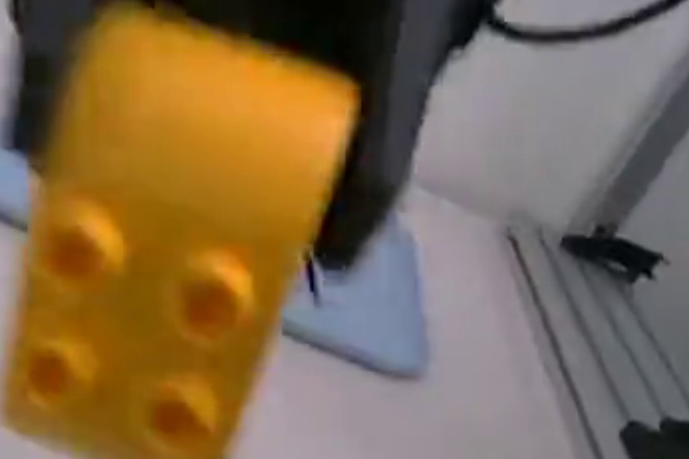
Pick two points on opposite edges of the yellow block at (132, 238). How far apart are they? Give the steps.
Real size ~ 3.0 cm
Edge pixels: (33, 203), (286, 293)
Size in pixels = sqrt((286 - 33)**2 + (293 - 203)**2) = 269 px
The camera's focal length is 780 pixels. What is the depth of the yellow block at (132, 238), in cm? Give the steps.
Depth = focal length * real size / size in pixels = 780 * 3.0 / 269 = 8.7 cm
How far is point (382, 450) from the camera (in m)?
0.494
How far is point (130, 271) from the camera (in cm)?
8.6
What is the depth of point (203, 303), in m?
0.086
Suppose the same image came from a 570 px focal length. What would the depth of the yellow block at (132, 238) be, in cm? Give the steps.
Depth = focal length * real size / size in pixels = 570 * 3.0 / 269 = 6.4 cm
